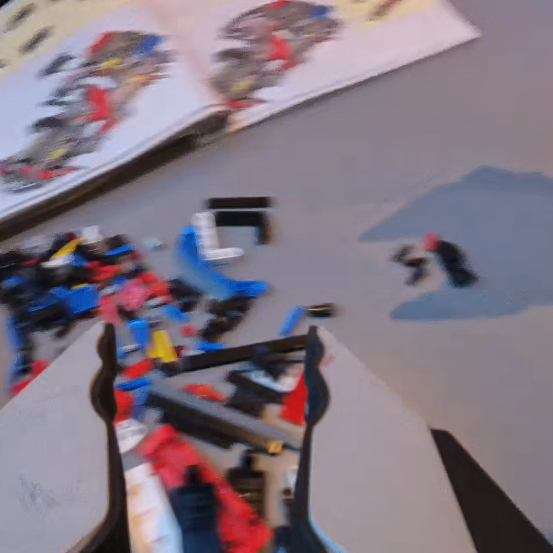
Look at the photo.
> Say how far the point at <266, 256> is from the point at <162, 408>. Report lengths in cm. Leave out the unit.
13.2
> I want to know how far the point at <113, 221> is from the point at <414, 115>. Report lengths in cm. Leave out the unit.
25.8
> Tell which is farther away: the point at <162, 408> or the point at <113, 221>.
point at <113, 221>
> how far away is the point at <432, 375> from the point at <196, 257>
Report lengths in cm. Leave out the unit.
17.3
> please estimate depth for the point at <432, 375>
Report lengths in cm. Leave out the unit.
30.6
